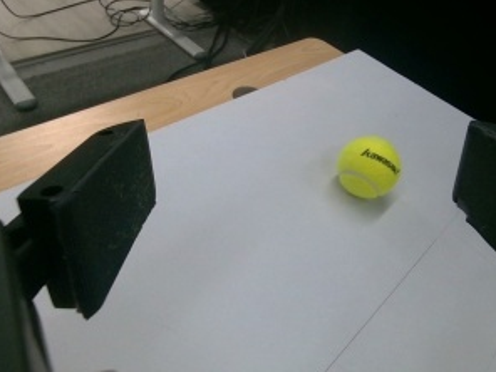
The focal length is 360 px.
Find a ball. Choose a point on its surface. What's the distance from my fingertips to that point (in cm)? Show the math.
Where the fingertips would meet: pixel (297, 155), depth ≈ 10.8 cm
Ball: pixel (371, 166), depth ≈ 36.2 cm
Forward = object depth − fingertip depth = 36.2 − 10.8 = 25.4 cm
Right of the fingertips ≈ 8.5 cm
Down from the fingertips ≈ 0.0 cm
Straight-line distance = √(forward² + right² + down²) = √(25.4² + 8.5² + 0.0²) = 26.8 cm
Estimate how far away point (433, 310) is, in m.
0.324
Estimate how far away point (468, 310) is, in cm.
33.1
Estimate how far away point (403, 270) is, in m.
0.348
